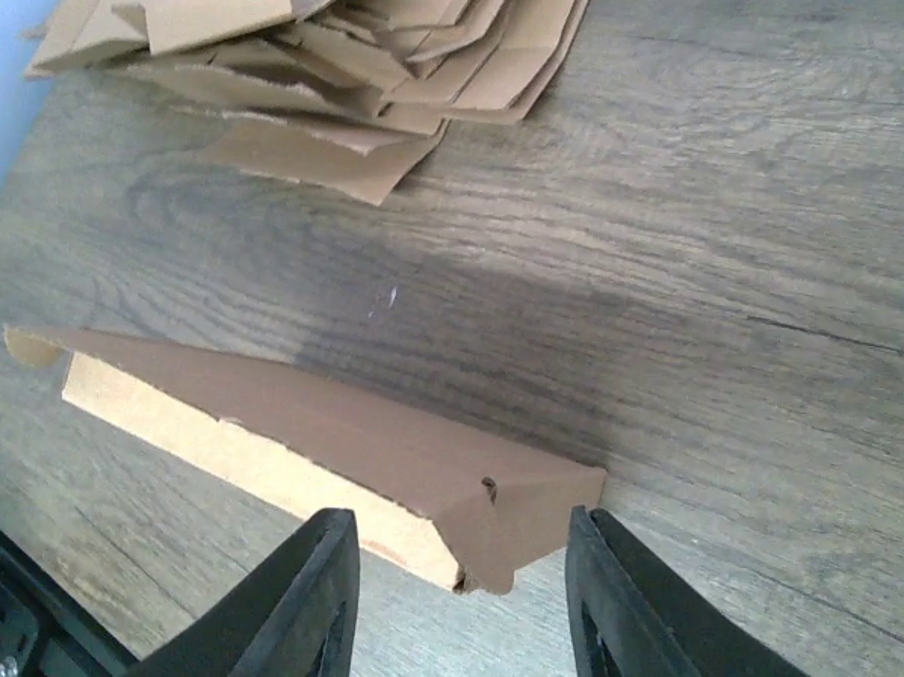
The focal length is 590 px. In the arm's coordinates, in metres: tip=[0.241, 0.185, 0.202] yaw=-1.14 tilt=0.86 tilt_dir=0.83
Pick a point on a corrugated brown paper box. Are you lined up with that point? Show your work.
Corrugated brown paper box: at (460, 503)
Spot straight below the gripper: (637, 538)
Offset right in the picture ≈ -0.022 m
Offset up in the picture ≈ 0.009 m
Picture right, in the arm's axes = (cos(yaw), sin(yaw)) = (cos(-1.14), sin(-1.14)) = (0.418, -0.909)
Picture up, in the arm's axes = (-sin(yaw), cos(yaw)) = (0.909, 0.418)
Move = offset right * picture right + offset up * picture up = -0.022 * (0.418, -0.909) + 0.009 * (0.909, 0.418) = (-0.001, 0.024) m
Goal = tip + move = (0.241, 0.185) + (-0.001, 0.024) = (0.240, 0.209) m
Length of the move = sqrt((-0.001)^2 + 0.024^2) = 0.024 m
Lined up (within 0.02 m)? 0.024 >= 0.02, so no
